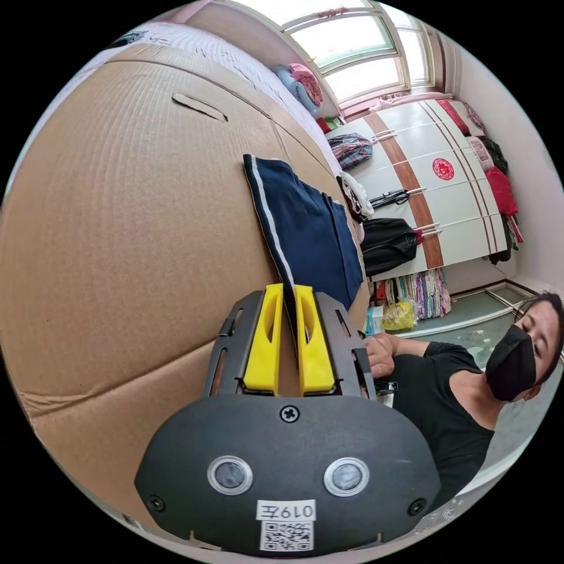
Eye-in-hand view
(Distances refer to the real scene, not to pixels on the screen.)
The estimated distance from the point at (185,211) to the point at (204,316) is 14.5 centimetres.
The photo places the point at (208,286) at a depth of 20.6 centimetres.
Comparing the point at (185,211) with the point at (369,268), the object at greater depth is the point at (369,268).
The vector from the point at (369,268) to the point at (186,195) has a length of 315.4 centimetres.
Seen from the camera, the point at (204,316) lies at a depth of 19.2 centimetres.
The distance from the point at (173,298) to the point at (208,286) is 5.2 centimetres.
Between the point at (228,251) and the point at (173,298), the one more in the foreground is the point at (173,298).
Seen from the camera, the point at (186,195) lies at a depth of 19.2 centimetres.
